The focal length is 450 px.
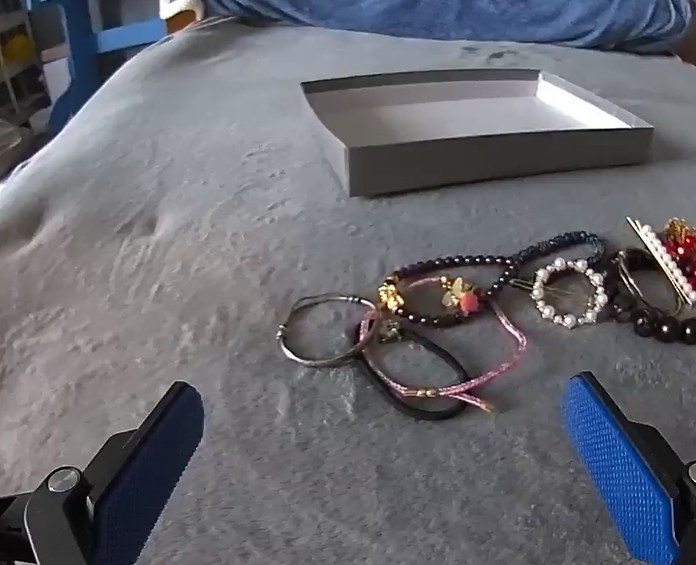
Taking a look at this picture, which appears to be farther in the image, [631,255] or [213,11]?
[213,11]

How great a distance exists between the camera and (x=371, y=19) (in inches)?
36.06

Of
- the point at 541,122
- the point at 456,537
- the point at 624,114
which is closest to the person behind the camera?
the point at 456,537

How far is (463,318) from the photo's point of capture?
0.676 feet

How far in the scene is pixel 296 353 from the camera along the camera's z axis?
195mm

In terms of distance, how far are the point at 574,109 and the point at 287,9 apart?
788mm

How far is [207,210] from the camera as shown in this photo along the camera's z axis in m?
0.294

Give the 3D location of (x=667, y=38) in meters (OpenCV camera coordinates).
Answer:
(0.802, -0.616, 0.794)

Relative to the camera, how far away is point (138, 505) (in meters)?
0.075

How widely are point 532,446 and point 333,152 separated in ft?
0.756

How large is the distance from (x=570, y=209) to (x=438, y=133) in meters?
0.154

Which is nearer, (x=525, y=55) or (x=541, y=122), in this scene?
(x=541, y=122)

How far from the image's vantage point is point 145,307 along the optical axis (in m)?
0.219

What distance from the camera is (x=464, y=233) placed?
26.1 centimetres

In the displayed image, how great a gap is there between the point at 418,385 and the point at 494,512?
0.207ft

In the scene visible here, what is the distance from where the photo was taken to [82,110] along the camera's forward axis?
508mm

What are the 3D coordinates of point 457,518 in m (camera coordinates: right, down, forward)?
(0.034, 0.078, 0.129)

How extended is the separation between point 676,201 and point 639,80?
52.3 centimetres

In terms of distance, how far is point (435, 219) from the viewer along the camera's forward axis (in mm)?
273

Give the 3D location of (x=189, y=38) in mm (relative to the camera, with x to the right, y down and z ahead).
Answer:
(-304, -446, 708)

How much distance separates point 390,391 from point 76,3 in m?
2.060

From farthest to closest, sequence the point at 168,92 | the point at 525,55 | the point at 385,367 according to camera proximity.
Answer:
the point at 525,55 → the point at 168,92 → the point at 385,367
